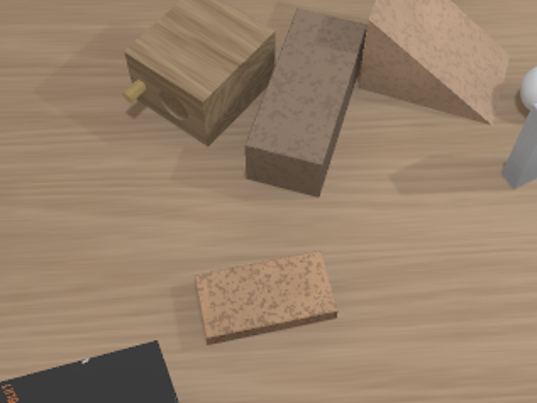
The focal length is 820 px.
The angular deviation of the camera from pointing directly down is 30°.
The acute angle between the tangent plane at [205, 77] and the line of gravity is 90°.
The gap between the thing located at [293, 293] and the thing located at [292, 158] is 4.5 centimetres.
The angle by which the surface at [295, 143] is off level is 0°.
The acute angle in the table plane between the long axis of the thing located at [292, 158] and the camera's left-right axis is 73°.
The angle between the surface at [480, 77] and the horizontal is 36°.
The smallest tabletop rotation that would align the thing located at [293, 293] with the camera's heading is 78°.
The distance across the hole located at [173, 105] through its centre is 2.6 centimetres.
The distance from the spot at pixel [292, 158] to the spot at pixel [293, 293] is 8.5 centimetres.
